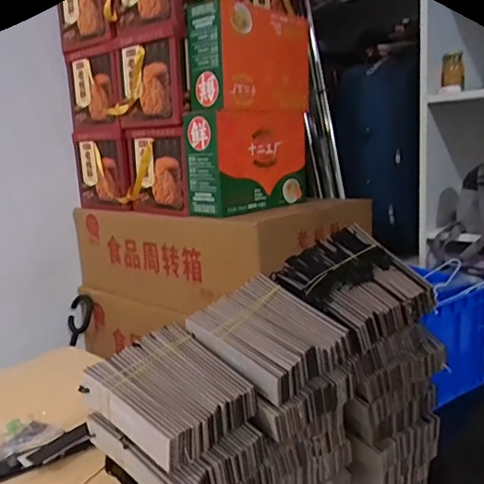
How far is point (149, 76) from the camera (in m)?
1.407
